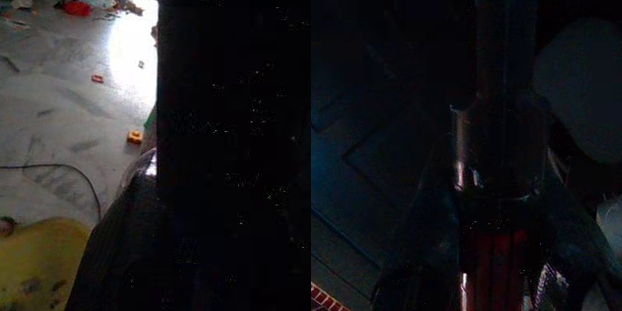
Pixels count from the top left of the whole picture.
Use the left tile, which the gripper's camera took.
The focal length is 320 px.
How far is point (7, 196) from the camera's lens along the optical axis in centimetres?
106.0

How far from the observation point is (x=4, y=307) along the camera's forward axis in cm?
60.9

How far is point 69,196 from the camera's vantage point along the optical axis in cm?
112.6

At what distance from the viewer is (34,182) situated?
44.62 inches

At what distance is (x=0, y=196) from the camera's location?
3.452ft

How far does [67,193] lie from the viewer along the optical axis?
1130 mm
